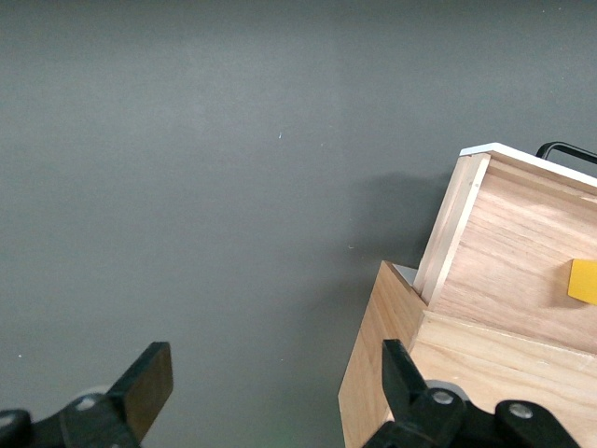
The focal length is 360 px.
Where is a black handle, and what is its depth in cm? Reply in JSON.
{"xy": [562, 147], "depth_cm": 40.6}
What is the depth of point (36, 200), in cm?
57.2
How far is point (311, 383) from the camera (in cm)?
63.4
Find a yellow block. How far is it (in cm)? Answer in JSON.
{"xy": [583, 274], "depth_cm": 43.4}
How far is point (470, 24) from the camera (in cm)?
51.4
